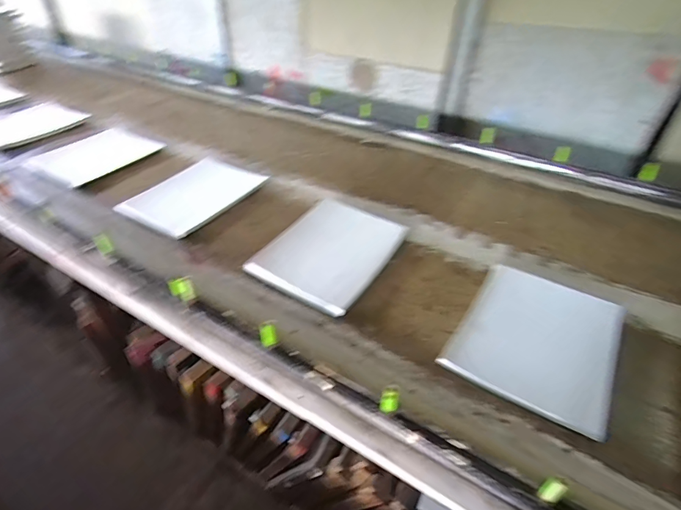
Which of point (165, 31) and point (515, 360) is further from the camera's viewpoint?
point (165, 31)

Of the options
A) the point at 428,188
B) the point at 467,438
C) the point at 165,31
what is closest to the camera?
the point at 467,438

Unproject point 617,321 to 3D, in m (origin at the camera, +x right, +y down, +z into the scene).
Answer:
(0.452, 0.109, 0.673)

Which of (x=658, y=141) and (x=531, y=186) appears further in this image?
(x=658, y=141)

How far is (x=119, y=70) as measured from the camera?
5.358ft

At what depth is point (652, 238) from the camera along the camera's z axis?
2.783 feet

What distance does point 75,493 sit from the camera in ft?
3.961

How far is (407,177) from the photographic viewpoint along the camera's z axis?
1.025 meters

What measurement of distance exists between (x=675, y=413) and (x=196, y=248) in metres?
0.806

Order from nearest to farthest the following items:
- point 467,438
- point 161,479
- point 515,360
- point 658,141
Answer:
point 467,438 < point 515,360 < point 161,479 < point 658,141

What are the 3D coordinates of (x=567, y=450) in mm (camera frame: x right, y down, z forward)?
(283, 245, 512)

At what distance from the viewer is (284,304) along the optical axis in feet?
2.232

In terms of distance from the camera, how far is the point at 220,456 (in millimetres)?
1297

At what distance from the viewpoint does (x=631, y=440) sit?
525mm

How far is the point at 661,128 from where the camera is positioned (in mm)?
1338

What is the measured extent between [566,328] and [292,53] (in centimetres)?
161.6

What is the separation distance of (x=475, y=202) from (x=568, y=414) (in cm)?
56.5

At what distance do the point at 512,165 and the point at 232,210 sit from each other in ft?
2.479

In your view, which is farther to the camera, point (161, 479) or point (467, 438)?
point (161, 479)

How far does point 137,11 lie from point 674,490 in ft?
8.543

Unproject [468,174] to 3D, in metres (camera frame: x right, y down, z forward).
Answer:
(0.338, -0.213, 1.075)

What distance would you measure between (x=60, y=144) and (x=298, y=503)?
4.135 feet

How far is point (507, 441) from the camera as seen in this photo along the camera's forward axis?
519 mm
